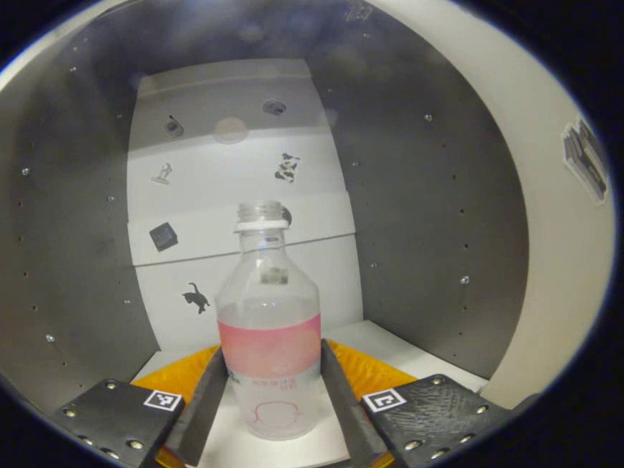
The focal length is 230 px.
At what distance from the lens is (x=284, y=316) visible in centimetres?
10.3

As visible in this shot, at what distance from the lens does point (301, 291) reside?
4.46 inches

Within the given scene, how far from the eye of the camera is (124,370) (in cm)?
16.0

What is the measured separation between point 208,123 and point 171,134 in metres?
0.072

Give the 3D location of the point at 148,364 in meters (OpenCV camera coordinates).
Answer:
(-0.231, 0.227, 0.221)

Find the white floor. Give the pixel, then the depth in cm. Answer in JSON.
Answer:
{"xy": [390, 343], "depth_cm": 27.5}

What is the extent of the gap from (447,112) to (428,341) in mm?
274

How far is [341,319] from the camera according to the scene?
36.1 cm

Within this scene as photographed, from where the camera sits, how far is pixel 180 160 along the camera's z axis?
0.313 meters

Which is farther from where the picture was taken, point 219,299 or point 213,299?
point 213,299

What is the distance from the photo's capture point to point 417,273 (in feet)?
0.800

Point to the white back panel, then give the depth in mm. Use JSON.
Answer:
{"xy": [240, 171], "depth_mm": 338}

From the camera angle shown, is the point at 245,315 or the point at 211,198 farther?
the point at 211,198

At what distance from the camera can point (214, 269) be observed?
1.030ft

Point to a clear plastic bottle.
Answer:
(269, 329)

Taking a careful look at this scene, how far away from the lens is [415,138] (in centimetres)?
20.2

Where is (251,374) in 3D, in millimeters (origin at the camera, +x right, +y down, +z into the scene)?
(-29, 87, 98)

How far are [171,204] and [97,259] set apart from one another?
6.11 inches

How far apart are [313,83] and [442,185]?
38.4 cm

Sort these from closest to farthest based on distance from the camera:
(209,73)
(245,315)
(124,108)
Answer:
(245,315) < (124,108) < (209,73)
